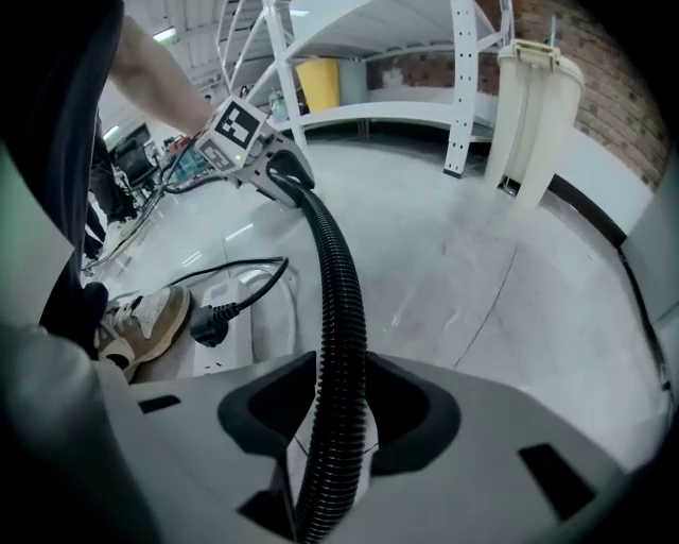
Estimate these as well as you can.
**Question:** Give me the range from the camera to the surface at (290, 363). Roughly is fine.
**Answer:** approx. 9 centimeters

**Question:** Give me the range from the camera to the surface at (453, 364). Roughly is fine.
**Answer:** approx. 12 centimeters

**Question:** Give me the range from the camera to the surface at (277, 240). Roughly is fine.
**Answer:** approx. 26 centimeters

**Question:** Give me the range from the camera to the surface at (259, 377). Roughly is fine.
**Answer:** approx. 7 centimeters

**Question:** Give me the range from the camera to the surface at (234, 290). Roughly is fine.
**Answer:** approx. 16 centimeters

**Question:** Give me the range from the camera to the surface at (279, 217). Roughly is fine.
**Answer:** approx. 31 centimeters

